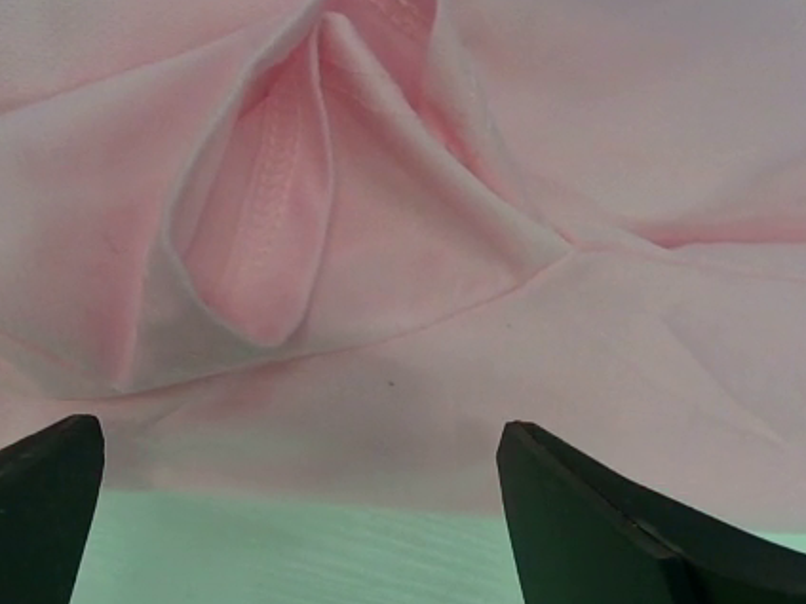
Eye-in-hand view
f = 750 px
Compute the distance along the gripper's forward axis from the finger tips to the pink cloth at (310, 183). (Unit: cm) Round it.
Roughly 7 cm.
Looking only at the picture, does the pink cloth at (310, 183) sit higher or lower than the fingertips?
Higher.
